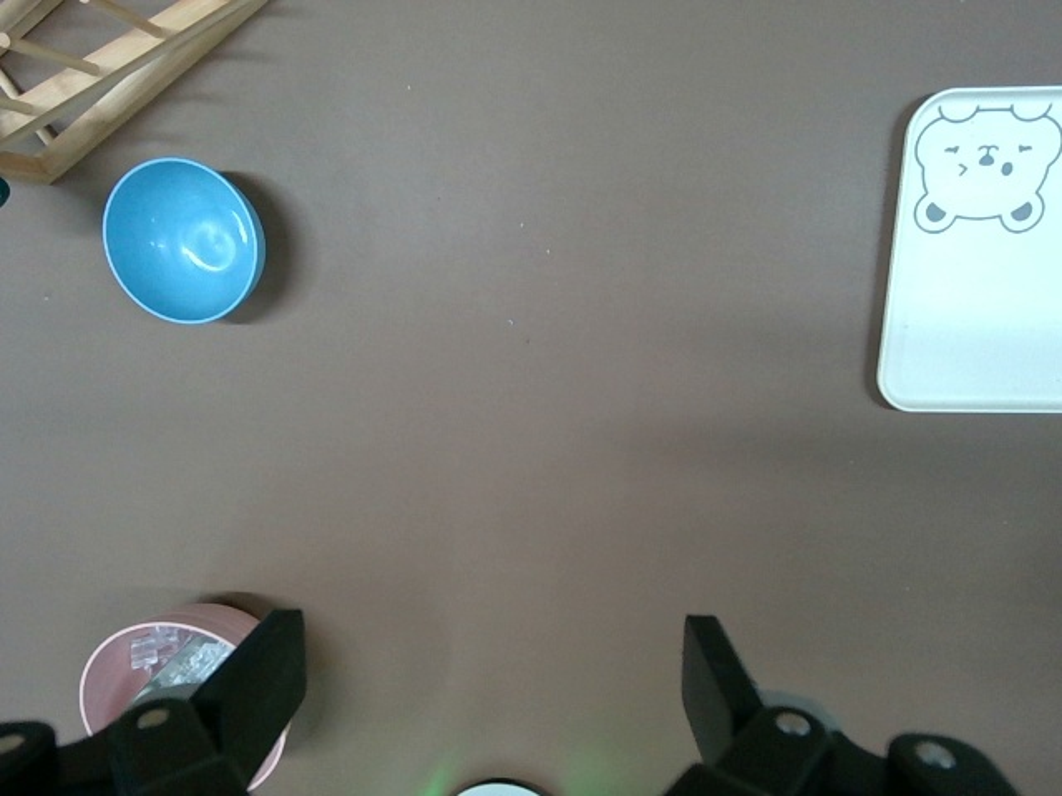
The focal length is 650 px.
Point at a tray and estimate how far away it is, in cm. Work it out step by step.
Position in the image: (971, 332)
Edge pixels: (969, 88), (969, 410)
Apparent size = 410 - 88 = 322 px
Actual size ≈ 27.1 cm
Depth = focal length · actual size / apparent size = 650 · 27.1 / 322 = 54.7 cm
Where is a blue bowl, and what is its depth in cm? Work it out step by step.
Position in the image: (183, 232)
Edge pixels: (127, 293), (233, 187)
Apparent size = √((233 - 127)² + (293 - 187)²) = 150 px
Actual size ≈ 13.0 cm
Depth = focal length · actual size / apparent size = 650 · 13.0 / 150 = 56.3 cm
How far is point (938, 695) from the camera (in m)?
0.642
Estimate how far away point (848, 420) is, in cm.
58.6
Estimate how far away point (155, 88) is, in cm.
54.4
